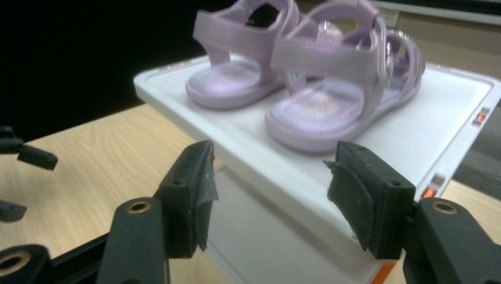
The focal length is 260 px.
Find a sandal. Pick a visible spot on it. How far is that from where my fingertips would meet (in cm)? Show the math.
Where the fingertips would meet: pixel (270, 157), depth ~ 11.2 cm
Sandal: pixel (364, 63), depth ~ 13.9 cm
Ahead = object depth - fingertip depth = 13.9 - 11.2 = 2.7 cm
Right of the fingertips ~ 5.3 cm
Down from the fingertips ~ -4.9 cm
Total distance = sqrt(ahead**2 + right**2 + down**2) = sqrt(2.7**2 + 5.3**2 + (-4.9)**2) = 7.7 cm
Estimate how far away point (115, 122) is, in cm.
48.7
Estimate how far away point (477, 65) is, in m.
1.198
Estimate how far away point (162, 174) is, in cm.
37.4
